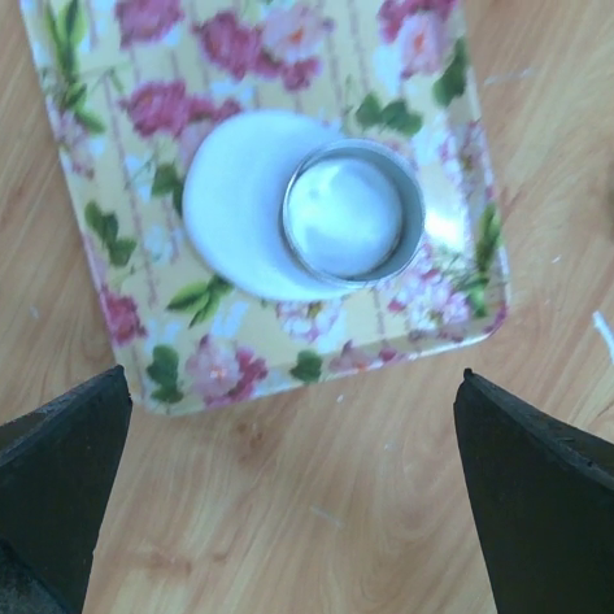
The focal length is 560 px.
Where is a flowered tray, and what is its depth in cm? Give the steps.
Location: (155, 65)
Endpoints: (77, 213), (479, 118)
Apparent span = sqrt((479 - 77)^2 + (213 - 118)^2) = 413 px
Real span ≈ 21.4 cm
Depth = focal length * real span / apparent span = 560 * 21.4 / 413 = 29.0 cm
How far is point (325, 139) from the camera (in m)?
0.297
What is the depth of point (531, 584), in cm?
9.9
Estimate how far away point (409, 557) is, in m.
0.334
